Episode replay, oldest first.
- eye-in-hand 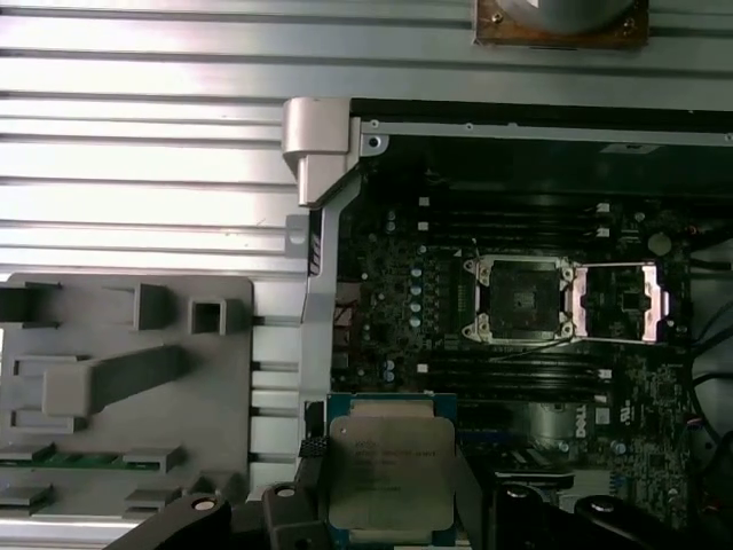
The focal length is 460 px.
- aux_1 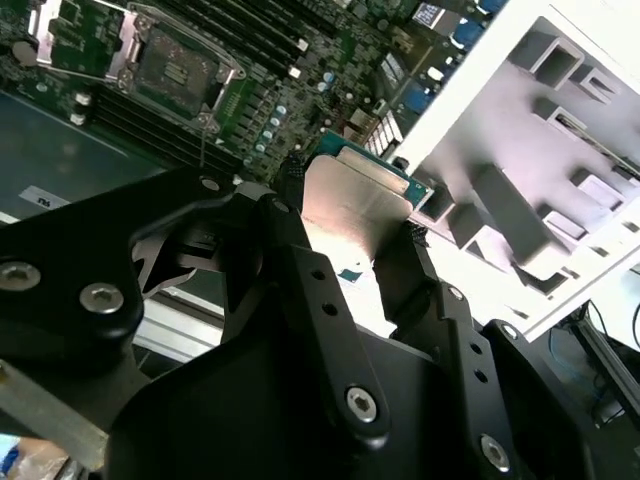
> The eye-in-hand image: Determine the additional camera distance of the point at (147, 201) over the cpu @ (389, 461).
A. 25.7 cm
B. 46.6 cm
A
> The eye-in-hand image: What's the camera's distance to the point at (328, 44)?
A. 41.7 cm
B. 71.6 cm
A
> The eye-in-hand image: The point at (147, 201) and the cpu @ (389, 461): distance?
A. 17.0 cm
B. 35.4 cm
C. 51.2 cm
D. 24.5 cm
B
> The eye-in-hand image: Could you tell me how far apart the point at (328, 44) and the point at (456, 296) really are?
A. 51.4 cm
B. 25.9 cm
B
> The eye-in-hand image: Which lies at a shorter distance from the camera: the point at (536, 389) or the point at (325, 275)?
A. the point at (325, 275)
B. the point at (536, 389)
A
